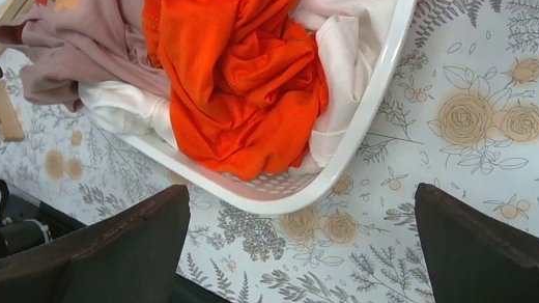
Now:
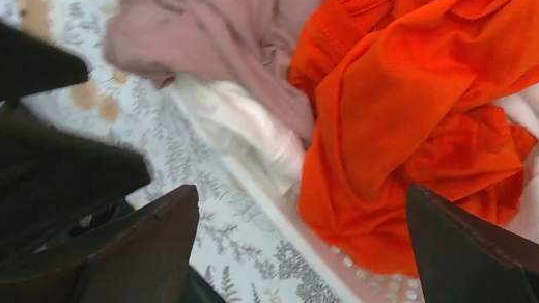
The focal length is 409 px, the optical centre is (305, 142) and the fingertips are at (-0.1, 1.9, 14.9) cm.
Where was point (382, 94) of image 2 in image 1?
[179, 31]
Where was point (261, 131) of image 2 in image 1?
[134, 100]
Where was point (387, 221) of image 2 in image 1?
[247, 133]
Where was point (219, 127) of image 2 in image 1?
[107, 110]
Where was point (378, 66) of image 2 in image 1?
[168, 14]
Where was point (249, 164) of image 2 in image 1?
[151, 140]
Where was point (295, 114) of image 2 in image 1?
[162, 85]
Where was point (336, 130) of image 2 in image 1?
[174, 74]
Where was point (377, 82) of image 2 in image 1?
[172, 24]
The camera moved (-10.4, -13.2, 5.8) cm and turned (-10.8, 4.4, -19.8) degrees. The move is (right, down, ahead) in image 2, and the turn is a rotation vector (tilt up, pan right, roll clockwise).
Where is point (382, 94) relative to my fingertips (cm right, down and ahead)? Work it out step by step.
In image 1: (179, 31)
Lens distortion: small
With the camera's turn undone = (179, 31) rotated by (10.8, -4.4, 19.8) degrees = (197, -107)
Disparity in y = -107 − 94 = -201 px
Pixels from centre = -107 − 142 = -249 px
Depth = (focal length × move down − pixels from centre × move ahead) ÷ disparity = (409 × (-13.2) − (-249) × 5.8) ÷ (-201) = (-5398.8 − (-1444.2)) ÷ (-201) = -3954.6 ÷ (-201) = 19.7 cm
Right of the camera = (x − centre x) × depth ÷ focal length = (382 − 305) × 19.7 ÷ 409 = 3.7 cm
Down from the camera = (y − centre y) × depth ÷ focal length = (94 − 142) × 19.7 ÷ 409 = -2.3 cm
Offset = (right, down, depth) − fingertips = (3.7, -2.3, 19.7) − (-0.1, 1.9, 14.9) = (3.8, -4.2, 4.8) cm
Between the fingers? no
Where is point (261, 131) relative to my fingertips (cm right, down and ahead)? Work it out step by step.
In image 1: (134, 100)
Lens distortion: small
With the camera's turn undone = (134, 100) rotated by (10.8, -4.4, 19.8) degrees = (127, -49)
Disparity in y = -49 − 131 = -180 px
Pixels from centre = -49 − 142 = -191 px
Depth = (focal length × move down − pixels from centre × move ahead) ÷ disparity = (409 × (-13.2) − (-191) × 5.8) ÷ (-180) = (-5398.8 − (-1107.8)) ÷ (-180) = -4291 ÷ (-180) = 23.8 cm
Right of the camera = (x − centre x) × depth ÷ focal length = (261 − 305) × 23.8 ÷ 409 = -2.6 cm
Down from the camera = (y − centre y) × depth ÷ focal length = (131 − 142) × 23.8 ÷ 409 = -0.6 cm
Offset = (right, down, depth) − fingertips = (-2.6, -0.6, 23.8) − (-0.1, 1.9, 14.9) = (-2.5, -2.5, 8.9) cm
Between the fingers? no
